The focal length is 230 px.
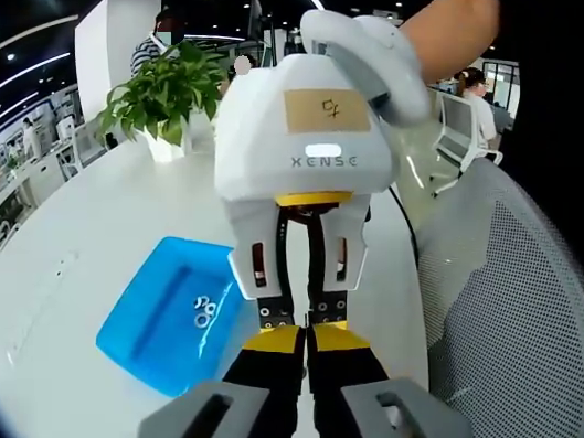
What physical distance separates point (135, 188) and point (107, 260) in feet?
0.861

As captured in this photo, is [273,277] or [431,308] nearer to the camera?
[273,277]

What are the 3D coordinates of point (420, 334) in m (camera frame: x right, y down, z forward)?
(0.138, 0.127, 0.204)

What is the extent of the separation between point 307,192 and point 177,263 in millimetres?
270

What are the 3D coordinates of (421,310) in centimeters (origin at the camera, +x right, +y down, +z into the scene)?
(14.9, 10.7, 22.7)

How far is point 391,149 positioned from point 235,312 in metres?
0.226

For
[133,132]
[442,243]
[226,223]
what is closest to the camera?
[442,243]

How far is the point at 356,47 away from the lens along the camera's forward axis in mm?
60

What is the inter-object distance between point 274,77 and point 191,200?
0.414m

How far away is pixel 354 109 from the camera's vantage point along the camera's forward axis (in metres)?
0.063

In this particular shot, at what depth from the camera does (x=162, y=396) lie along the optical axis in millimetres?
155

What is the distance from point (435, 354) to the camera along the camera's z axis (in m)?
0.202

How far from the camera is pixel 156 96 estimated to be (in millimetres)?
408

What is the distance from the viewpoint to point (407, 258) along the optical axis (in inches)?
11.53

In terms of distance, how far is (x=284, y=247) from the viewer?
140 mm

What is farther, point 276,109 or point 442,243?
point 442,243

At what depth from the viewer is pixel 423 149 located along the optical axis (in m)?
2.674

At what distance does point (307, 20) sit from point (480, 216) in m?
0.284

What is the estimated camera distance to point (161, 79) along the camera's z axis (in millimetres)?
417

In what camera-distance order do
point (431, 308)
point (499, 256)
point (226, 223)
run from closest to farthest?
1. point (499, 256)
2. point (431, 308)
3. point (226, 223)

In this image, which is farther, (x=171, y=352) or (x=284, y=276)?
(x=171, y=352)

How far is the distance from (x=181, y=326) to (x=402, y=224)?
13.77 inches

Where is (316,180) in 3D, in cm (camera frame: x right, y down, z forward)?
(0.7, -1.1, 6.6)
